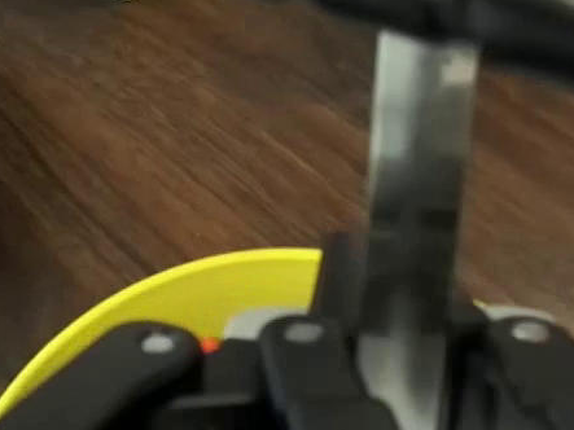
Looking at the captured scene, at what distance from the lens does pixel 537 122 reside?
0.328 m

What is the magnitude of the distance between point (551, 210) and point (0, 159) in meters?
0.194

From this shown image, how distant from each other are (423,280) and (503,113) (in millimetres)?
203

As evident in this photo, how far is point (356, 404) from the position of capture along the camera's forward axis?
0.107 metres

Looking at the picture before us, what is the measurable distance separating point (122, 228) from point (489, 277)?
0.124 metres

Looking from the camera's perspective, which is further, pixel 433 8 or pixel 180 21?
pixel 180 21

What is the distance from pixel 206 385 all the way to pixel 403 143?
4.3 centimetres

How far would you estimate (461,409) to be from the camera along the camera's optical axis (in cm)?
15.2

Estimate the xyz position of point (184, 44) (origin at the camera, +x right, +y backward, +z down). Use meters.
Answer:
(-0.039, -0.353, -0.064)

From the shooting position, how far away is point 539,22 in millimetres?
96

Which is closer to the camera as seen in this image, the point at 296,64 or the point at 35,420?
the point at 35,420

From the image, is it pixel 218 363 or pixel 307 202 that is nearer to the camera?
pixel 218 363

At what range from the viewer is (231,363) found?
12.6 centimetres

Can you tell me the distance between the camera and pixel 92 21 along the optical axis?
1.182 ft

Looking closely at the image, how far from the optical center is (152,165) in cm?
33.8

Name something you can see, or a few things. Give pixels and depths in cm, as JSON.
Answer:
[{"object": "handle", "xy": [420, 152], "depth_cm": 13.3}]

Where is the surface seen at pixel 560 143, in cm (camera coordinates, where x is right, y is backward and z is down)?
(8.9, -32.4, -2.4)

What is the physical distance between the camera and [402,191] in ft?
0.443
